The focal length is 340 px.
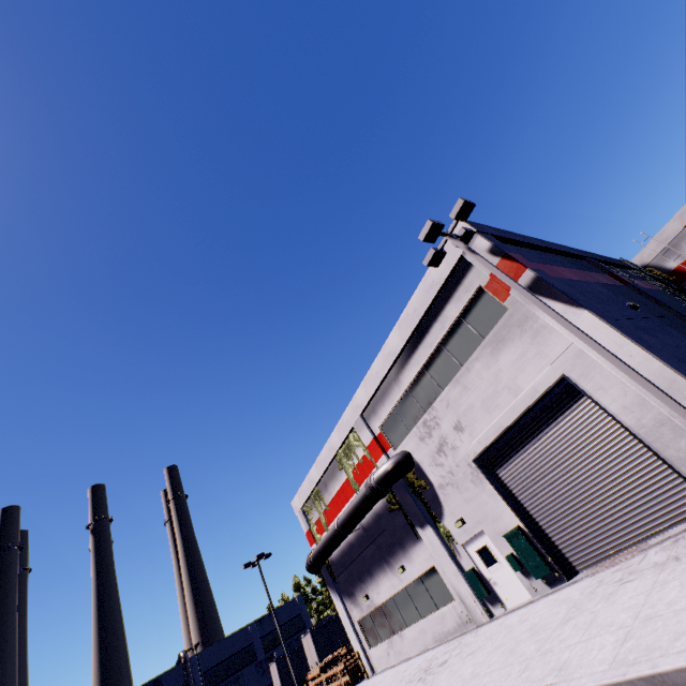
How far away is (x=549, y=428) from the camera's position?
38.1 feet

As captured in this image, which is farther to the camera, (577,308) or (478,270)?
(478,270)

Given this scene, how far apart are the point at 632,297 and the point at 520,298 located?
29.1ft

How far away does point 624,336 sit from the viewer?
945 centimetres

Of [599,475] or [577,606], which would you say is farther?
[599,475]

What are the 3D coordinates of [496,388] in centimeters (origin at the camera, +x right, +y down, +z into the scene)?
(570, 169, 1271)

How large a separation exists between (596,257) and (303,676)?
48.2m

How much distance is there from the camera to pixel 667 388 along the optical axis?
8805 millimetres

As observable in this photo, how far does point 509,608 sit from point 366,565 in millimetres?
8833

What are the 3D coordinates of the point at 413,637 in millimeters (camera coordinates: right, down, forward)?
(3483, 14596, 17016)

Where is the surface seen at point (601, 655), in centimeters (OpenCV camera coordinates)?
(426, 515, 565)

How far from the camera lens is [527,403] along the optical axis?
11844 millimetres

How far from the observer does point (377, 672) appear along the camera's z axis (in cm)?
1911

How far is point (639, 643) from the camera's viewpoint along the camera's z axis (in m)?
5.27

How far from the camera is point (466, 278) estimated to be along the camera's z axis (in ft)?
44.0

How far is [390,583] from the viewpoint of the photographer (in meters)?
18.1

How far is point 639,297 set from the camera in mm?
16844

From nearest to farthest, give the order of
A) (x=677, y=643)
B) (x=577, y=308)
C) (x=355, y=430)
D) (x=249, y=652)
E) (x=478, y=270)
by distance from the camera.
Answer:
1. (x=677, y=643)
2. (x=577, y=308)
3. (x=478, y=270)
4. (x=355, y=430)
5. (x=249, y=652)

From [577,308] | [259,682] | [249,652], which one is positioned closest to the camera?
[577,308]

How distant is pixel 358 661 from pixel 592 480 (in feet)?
65.6

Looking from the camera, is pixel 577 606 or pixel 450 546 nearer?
pixel 577 606

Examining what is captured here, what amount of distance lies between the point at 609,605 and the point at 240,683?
50755 mm

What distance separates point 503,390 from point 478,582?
25.8 ft
